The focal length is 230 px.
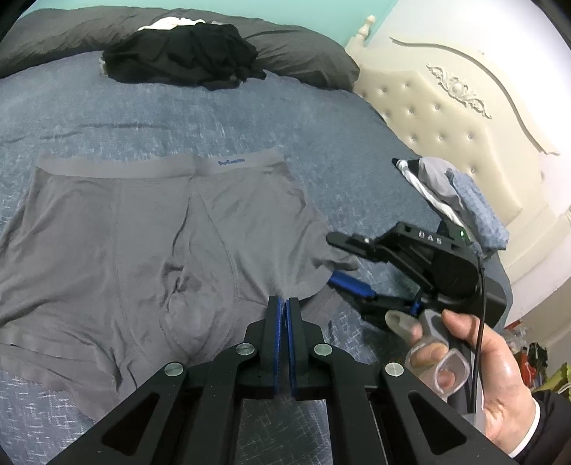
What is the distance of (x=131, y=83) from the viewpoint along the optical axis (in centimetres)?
34.1

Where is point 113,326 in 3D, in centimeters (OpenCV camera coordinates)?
(-12.7, 6.8, 12.6)

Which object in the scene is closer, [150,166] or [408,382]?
[408,382]

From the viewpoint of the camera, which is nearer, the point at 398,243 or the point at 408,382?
the point at 408,382

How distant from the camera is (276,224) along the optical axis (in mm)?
268

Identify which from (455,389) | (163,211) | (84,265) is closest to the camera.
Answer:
(455,389)

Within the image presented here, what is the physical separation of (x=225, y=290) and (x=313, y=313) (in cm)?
8.7

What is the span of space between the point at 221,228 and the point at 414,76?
1.124m

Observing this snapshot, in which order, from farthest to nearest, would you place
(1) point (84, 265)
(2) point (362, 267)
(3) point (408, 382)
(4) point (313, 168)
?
(4) point (313, 168)
(2) point (362, 267)
(1) point (84, 265)
(3) point (408, 382)

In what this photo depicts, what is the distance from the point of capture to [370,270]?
29.3 cm

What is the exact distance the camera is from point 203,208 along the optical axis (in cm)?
23.1

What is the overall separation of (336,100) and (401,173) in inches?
19.29

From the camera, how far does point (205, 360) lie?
0.478ft

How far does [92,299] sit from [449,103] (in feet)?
3.826

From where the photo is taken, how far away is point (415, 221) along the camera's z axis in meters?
0.456

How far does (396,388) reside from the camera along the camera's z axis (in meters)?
0.052

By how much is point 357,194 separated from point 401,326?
0.285m

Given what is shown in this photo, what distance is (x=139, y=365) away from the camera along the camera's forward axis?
4.70 inches

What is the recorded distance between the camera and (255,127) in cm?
40.6

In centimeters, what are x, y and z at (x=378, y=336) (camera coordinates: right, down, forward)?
(10.2, 11.3, 22.2)

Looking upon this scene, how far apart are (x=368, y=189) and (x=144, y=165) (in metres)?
0.399

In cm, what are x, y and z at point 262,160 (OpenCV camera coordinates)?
(-3.2, -10.2, 31.9)

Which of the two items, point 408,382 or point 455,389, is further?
point 455,389
